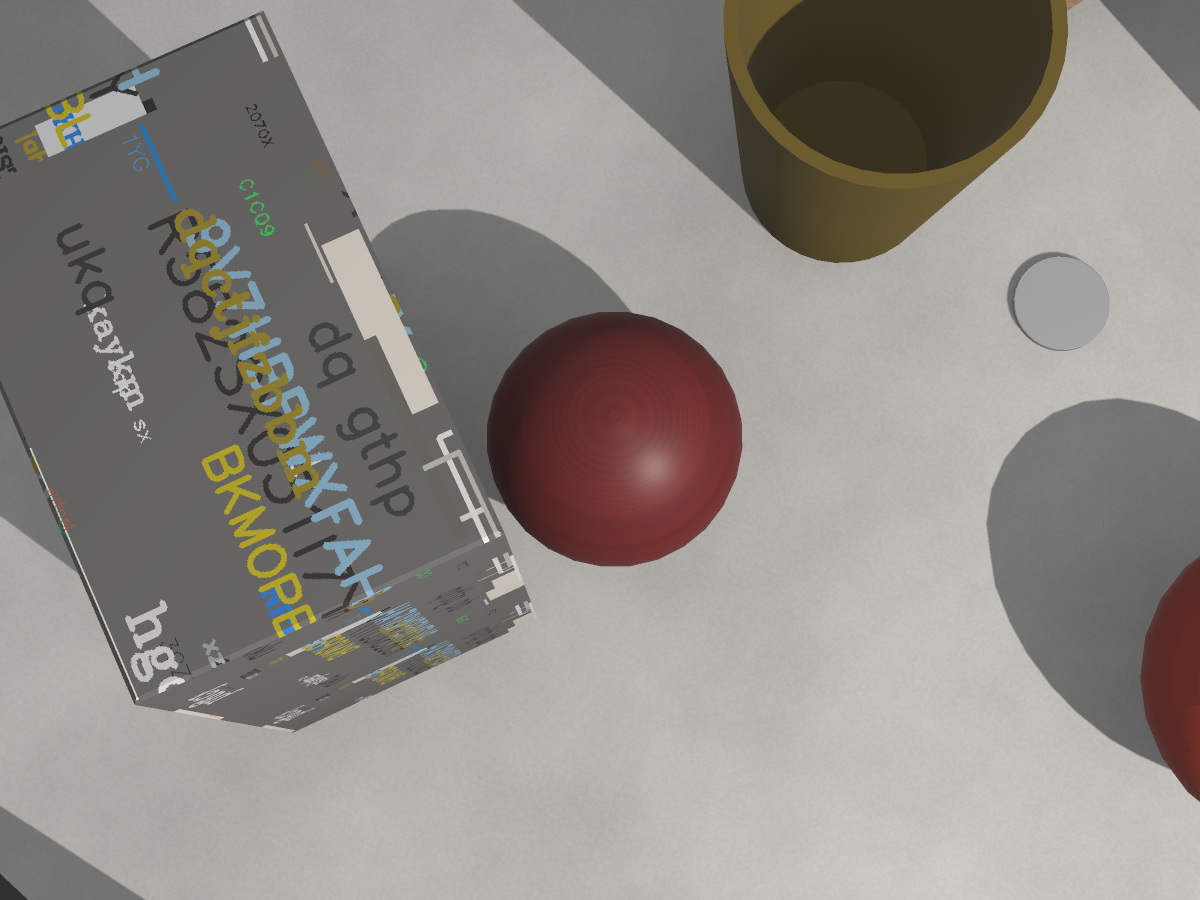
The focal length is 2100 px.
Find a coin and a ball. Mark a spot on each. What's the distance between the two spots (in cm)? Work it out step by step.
Coin: pixel (1061, 303), depth ≈ 49.8 cm
Ball: pixel (614, 439), depth ≈ 43.8 cm
Offset across the image ≈ 11.1 cm
Depth offset = 49.8 - 43.8 = 6.0 cm
Distance = √(offset across the image² + depth offset²) = √(11.1² + 6.0²) = 12.6 cm
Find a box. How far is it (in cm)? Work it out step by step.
Pixel: (234, 398)
Opposite edges: (37, 477), (403, 316)
Apparent span = √((403 - 37)² + (477 - 316)²) = 400 px
True span ≈ 6.2 cm
Depth = focal length × true span / apparent span = 2100 × 6.2 / 400 = 32.5 cm
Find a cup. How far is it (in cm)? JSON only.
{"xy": [880, 109], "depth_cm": 50.3}
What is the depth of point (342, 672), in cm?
40.8
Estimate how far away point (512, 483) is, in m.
0.451
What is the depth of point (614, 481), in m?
0.439
